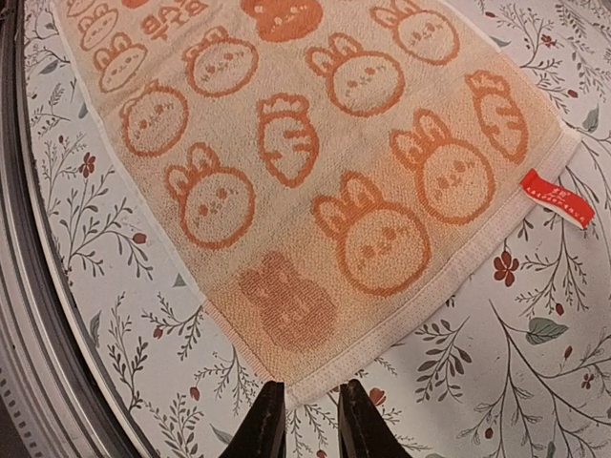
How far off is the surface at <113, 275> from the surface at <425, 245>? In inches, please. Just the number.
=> 7.7
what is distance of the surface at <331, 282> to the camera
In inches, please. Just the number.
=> 6.8
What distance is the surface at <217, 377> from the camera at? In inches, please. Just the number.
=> 6.8
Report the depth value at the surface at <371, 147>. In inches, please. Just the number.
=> 7.0
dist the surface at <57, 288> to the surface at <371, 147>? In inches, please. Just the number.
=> 10.0
